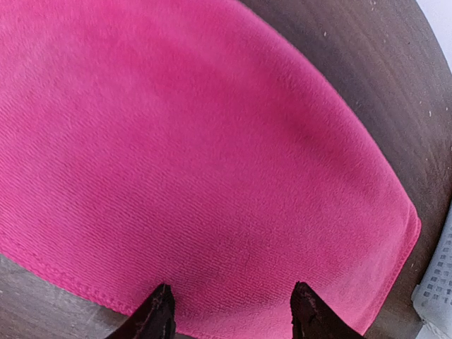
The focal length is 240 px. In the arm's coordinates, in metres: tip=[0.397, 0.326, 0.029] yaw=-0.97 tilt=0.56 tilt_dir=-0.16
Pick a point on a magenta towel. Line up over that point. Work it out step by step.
Magenta towel: pixel (179, 152)
Going straight down, the gripper lands at: (222, 284)
Offset right in the image ≈ -0.018 m
Offset up in the image ≈ 0.061 m
Image right, in the arm's axes = (cos(yaw), sin(yaw)) = (cos(-0.97), sin(-0.97)) = (0.565, -0.825)
Image up, in the arm's axes = (-sin(yaw), cos(yaw)) = (0.825, 0.565)
Move = offset right × image right + offset up × image up = -0.018 × (0.565, -0.825) + 0.061 × (0.825, 0.565) = (0.040, 0.049) m
Goal = tip + move = (0.397, 0.326) + (0.040, 0.049) = (0.437, 0.375) m
Distance to move = √(0.040² + 0.049²) = 0.063 m
Already lined up (within 0.02 m)? 0.063 ≥ 0.02, so no
